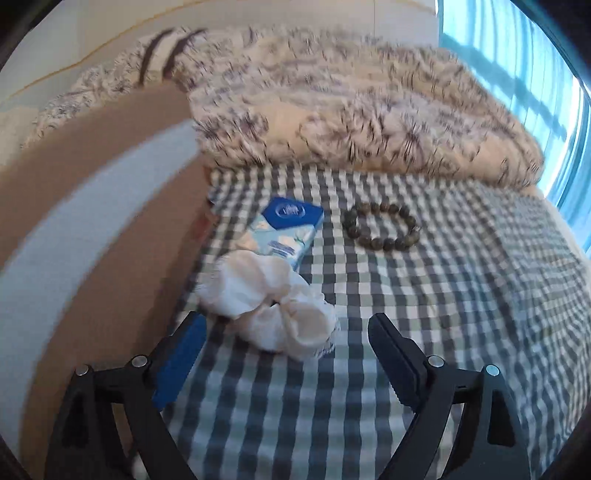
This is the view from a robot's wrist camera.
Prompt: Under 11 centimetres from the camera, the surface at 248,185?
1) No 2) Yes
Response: 1

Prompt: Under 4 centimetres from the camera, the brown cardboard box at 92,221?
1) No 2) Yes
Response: 1

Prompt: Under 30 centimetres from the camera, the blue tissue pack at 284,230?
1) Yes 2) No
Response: 1

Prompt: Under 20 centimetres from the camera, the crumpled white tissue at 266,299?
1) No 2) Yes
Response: 2

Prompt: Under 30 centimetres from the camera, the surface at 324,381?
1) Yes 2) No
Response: 1

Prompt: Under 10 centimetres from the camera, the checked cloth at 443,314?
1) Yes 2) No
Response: 2

